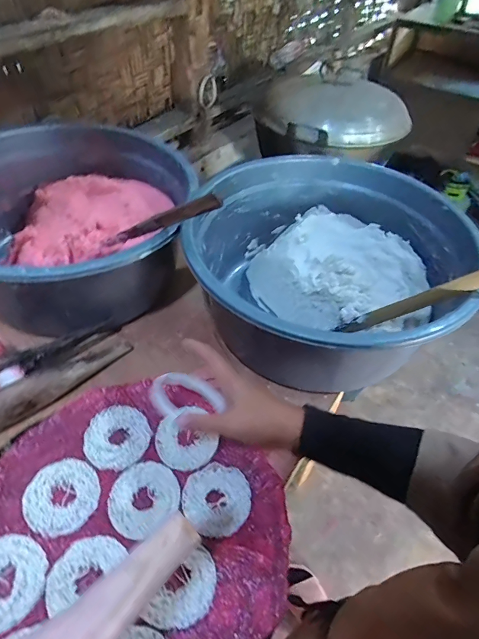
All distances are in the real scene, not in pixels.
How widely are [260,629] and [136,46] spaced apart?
1285 millimetres

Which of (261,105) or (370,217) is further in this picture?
(261,105)

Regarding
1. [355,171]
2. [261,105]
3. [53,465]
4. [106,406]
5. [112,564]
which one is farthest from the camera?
[261,105]

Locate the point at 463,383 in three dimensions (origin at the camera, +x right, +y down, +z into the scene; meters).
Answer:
(0.947, 0.269, 1.684)

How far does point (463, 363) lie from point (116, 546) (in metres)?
1.733

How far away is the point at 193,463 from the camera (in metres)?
0.499

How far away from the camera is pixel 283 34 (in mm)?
1697

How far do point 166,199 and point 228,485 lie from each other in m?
0.496

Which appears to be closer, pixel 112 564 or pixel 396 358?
pixel 112 564

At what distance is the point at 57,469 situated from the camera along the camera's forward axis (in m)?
0.478

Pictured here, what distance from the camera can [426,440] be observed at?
387 millimetres

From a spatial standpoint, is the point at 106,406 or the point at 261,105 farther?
the point at 261,105

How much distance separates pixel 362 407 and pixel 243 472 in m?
1.234

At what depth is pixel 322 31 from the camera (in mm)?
1934

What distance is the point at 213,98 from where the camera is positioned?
4.337 ft

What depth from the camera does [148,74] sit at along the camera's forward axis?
1.169 meters

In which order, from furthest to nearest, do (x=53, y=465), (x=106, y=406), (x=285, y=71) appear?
(x=285, y=71) > (x=106, y=406) > (x=53, y=465)

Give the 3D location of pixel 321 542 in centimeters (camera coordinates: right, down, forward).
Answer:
(25.9, 70.4, 126.9)

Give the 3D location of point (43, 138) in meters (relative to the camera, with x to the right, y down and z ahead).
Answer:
(-0.363, -0.335, 0.738)

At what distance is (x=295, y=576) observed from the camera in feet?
3.968

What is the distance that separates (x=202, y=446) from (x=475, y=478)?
0.303 m

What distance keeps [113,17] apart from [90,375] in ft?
2.785

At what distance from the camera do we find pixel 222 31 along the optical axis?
4.393 ft
